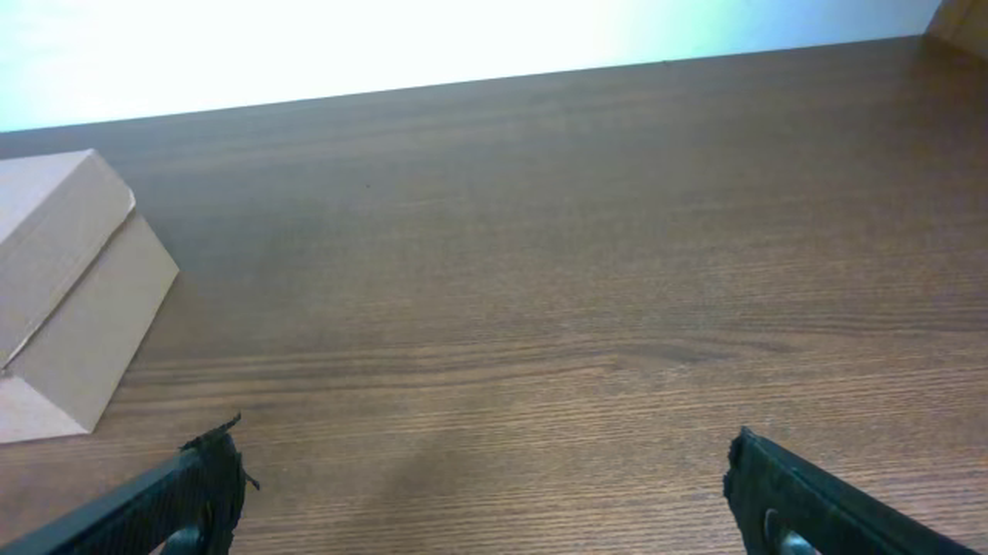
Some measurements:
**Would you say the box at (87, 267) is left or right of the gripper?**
Left

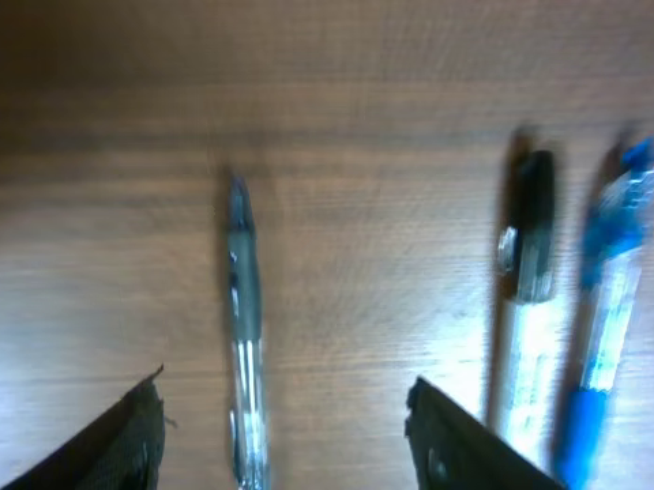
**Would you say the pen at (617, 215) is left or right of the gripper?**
Right

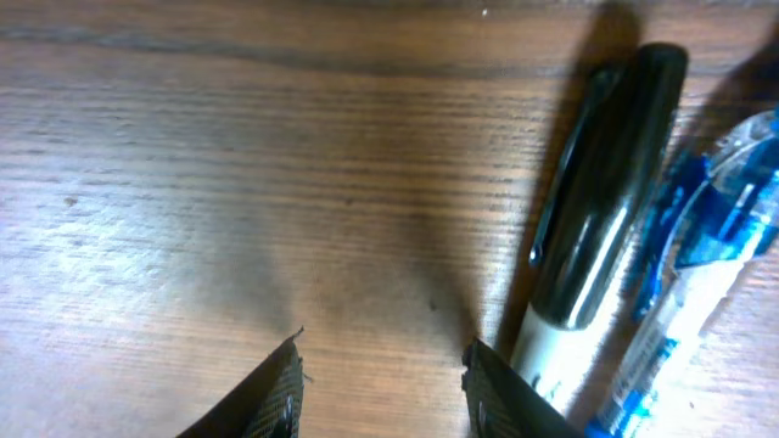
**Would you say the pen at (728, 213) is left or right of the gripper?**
Right

